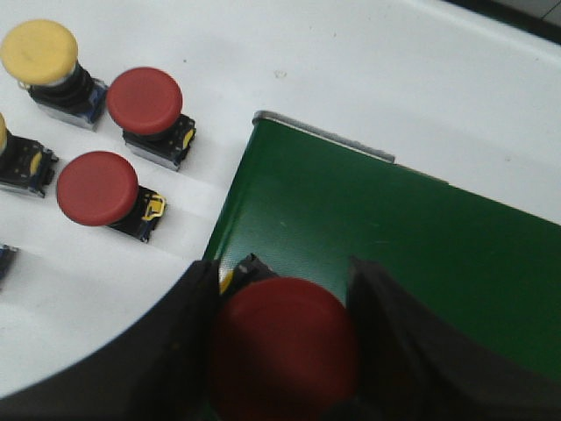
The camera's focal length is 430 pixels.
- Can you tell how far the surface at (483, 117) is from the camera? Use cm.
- 32.9 cm
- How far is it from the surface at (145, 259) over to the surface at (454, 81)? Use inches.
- 10.3 in
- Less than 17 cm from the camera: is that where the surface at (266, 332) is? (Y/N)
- Y
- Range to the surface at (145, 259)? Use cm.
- 27.5 cm
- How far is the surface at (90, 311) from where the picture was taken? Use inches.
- 10.4 in
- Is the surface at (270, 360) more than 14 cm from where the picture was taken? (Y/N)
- N
